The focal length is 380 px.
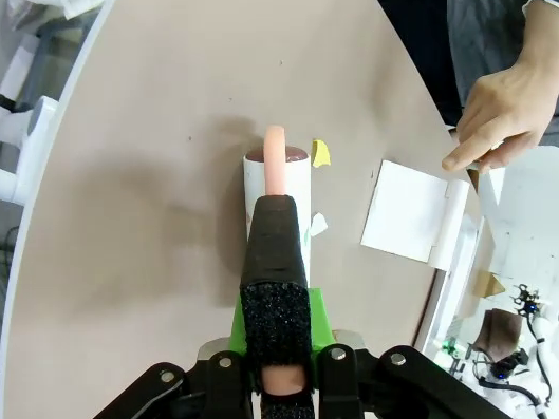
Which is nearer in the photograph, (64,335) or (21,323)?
(21,323)

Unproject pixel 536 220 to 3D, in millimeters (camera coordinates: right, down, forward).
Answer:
(2700, 95, 3396)

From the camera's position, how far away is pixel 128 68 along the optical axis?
0.575 feet

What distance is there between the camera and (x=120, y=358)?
0.206m

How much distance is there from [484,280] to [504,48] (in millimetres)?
2449

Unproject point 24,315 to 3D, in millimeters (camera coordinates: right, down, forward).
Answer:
(-126, 51, 155)

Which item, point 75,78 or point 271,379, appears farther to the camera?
point 75,78

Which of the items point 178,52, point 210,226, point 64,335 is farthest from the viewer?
point 210,226

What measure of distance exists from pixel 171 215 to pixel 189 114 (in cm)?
6.0

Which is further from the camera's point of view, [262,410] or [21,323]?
[21,323]

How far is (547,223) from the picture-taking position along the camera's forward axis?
10.838ft

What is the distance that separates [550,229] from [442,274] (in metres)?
3.501

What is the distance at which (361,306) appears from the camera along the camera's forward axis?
47.9cm

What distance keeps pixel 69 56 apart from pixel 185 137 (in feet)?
2.872

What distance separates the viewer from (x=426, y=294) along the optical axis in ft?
2.454

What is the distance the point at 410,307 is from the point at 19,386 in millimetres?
657

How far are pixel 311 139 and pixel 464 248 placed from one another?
0.867m

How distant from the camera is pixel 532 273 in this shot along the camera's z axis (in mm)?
3303

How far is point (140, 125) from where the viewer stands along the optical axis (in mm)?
189

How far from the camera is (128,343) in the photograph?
0.209 meters

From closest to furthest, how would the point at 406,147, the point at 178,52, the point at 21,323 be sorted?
the point at 21,323
the point at 178,52
the point at 406,147

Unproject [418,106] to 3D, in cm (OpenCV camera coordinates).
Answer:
(19.4, -14.5, 49.5)

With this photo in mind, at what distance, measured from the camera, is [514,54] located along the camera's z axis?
20.35 inches
